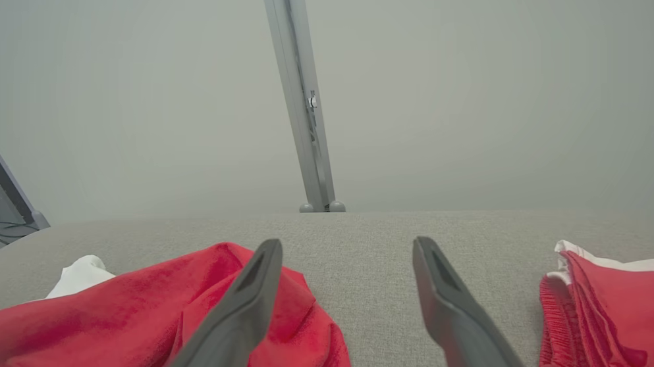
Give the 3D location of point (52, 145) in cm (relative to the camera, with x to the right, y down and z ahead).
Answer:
(-77.9, -10.6, 95.4)

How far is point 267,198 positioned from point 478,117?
524 millimetres

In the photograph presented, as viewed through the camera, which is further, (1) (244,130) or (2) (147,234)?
(1) (244,130)

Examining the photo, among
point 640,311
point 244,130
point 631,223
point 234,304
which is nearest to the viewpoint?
point 234,304

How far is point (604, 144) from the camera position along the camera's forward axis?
0.598m

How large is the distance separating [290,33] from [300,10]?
4.6cm

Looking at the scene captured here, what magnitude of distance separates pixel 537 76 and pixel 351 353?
1.966 feet

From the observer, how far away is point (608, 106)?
57.2 cm

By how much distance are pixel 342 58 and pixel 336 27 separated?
0.055 metres

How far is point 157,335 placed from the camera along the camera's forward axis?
22.5cm

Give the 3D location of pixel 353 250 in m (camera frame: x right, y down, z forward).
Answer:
(0.031, 0.081, 0.383)

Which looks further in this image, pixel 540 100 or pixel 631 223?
pixel 540 100

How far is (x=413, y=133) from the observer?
0.691 metres

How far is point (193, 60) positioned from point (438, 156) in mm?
568

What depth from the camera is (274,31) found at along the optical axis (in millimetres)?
678

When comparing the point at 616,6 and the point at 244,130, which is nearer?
the point at 616,6

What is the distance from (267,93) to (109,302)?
55.9 cm

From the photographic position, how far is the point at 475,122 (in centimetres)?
64.8

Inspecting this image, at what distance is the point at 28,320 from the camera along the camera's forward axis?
10.35 inches

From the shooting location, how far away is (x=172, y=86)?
78.1 centimetres

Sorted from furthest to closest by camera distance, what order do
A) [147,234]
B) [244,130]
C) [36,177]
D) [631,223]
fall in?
[36,177], [244,130], [147,234], [631,223]

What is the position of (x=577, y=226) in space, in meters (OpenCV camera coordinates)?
(0.308, 0.052, 0.376)

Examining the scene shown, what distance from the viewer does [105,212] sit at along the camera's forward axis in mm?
1019
